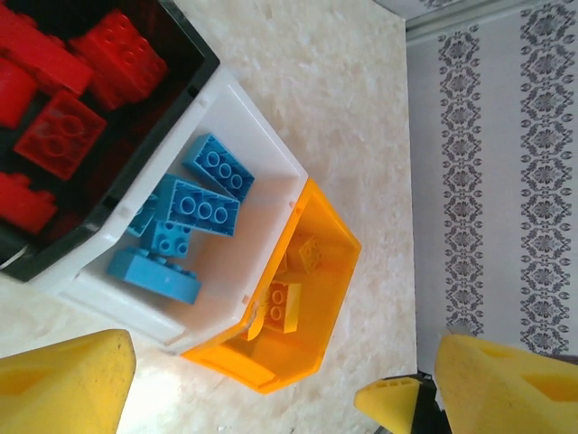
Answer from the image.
**Would a positive result for the width of the white container located at column 229, row 266 minus the width of the blue brick located at column 185, row 203 indicate a calculation mistake?**
No

**If I poke the black container located at column 137, row 127 on its right side, will it slide toward the centre of the photo?**
No

**For the slowest grab of the blue brick located at column 185, row 203, should the gripper parked at the left or right edge of the picture be used?**
Right

**Reading the photo right to left like a line of Arabic text, do you come to the black container located at column 137, row 127 before or after the photo's centre?**
After

